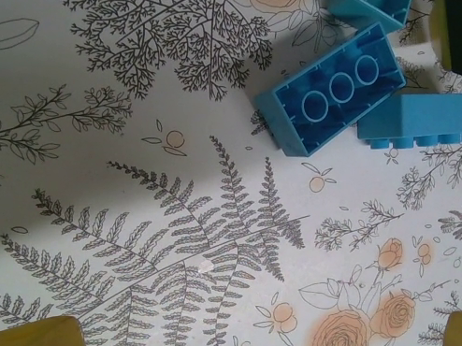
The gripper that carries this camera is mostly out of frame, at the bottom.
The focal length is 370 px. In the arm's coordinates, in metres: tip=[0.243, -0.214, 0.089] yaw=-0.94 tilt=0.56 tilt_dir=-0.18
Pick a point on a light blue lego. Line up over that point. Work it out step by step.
Light blue lego: at (328, 95)
Where the gripper would land: (191, 263)
Offset right in the image: about 0.057 m
Offset up in the image: about 0.073 m
Image right, in the arm's axes = (cos(yaw), sin(yaw)) = (cos(-0.94), sin(-0.94)) = (0.590, -0.808)
Image up, in the arm's axes = (-sin(yaw), cos(yaw)) = (0.808, 0.590)
Move = offset right * image right + offset up * image up = 0.057 * (0.590, -0.808) + 0.073 * (0.808, 0.590) = (0.093, -0.003) m
New position = tip + move = (0.243, -0.214) + (0.093, -0.003) = (0.336, -0.217) m
Length of the move = sqrt(0.093^2 + (-0.003)^2) = 0.093 m
Lined up before moving (within 0.02 m)? 0.093 >= 0.02, so no
